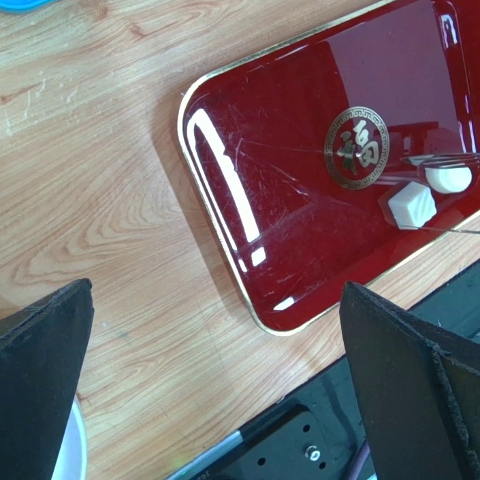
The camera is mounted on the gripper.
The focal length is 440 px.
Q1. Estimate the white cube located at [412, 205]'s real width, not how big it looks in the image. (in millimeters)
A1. 29 mm

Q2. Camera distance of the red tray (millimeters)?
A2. 297 mm

